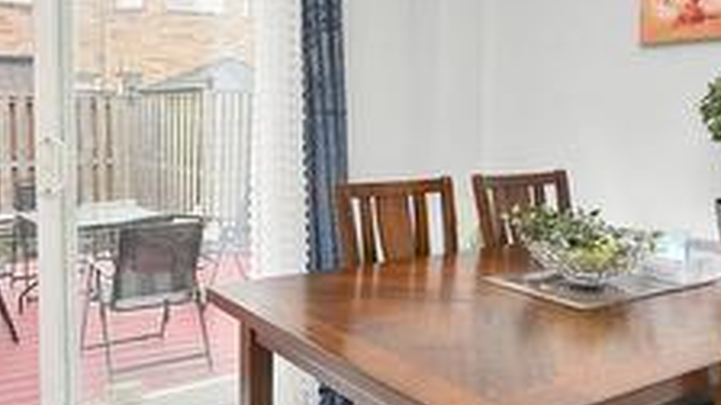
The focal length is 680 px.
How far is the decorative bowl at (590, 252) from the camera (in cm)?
165.4
